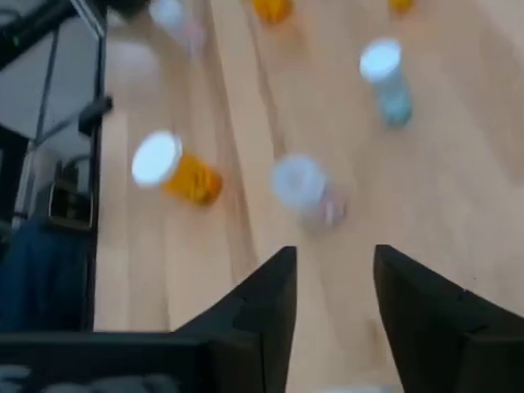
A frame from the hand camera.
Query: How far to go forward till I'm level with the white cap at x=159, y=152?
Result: Approx. 17.4 centimetres
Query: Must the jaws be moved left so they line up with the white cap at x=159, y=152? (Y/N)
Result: Y
